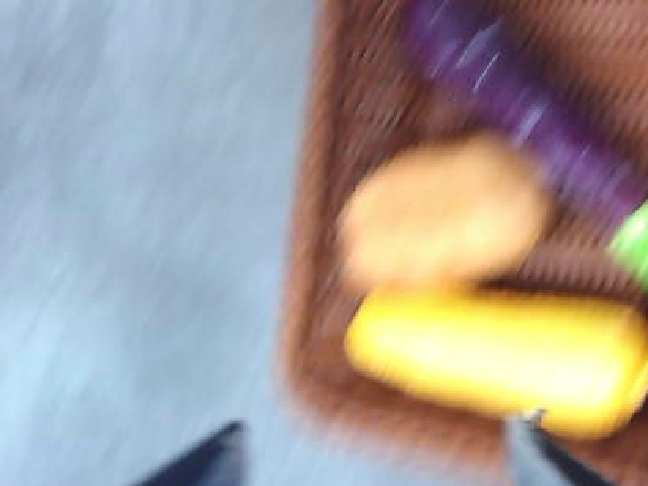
Question: In what sideways direction, relative to this photo, does the brown potato have to be moved to line up with the gripper?
Answer: left

Question: Does the yellow corn cob fall inside a 280 mm radius around the gripper's fingertips?
Answer: yes

Question: With the yellow corn cob as the fixed target, is the brown potato moved down or up in the image?
Answer: down

